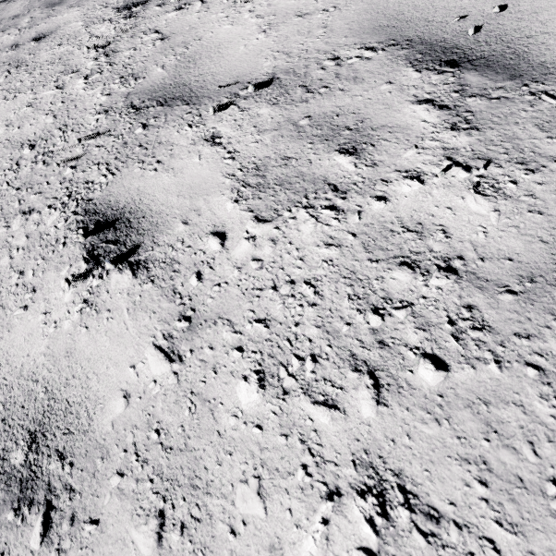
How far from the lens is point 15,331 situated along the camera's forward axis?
131cm

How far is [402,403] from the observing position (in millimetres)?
835

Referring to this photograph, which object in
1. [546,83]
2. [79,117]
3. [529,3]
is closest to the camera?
[546,83]

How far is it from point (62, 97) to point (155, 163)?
163cm

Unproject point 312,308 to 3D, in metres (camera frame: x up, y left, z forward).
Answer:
(-0.11, -0.12, 1.04)

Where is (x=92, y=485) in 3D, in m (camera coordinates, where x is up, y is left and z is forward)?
(-0.65, 0.58, 0.91)

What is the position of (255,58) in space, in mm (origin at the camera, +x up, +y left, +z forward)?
(1450, 151, 1979)

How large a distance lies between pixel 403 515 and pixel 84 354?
47.1 inches

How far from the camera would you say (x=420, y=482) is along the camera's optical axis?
2.43 ft

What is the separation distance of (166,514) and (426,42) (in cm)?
234

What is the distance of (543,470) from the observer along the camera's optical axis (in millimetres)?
698

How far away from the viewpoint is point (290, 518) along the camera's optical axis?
76 centimetres

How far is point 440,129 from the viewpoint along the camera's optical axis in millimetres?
1278

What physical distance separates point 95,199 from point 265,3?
2060mm

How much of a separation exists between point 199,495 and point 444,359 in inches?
31.7

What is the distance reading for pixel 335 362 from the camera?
93cm

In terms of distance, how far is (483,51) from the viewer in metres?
1.46

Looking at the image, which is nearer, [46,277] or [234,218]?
[234,218]

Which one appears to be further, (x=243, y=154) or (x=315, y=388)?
(x=243, y=154)

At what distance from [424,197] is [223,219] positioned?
2.76 ft

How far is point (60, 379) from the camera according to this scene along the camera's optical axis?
113 centimetres

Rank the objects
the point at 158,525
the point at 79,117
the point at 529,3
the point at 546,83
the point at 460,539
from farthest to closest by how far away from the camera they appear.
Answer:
1. the point at 79,117
2. the point at 529,3
3. the point at 546,83
4. the point at 158,525
5. the point at 460,539
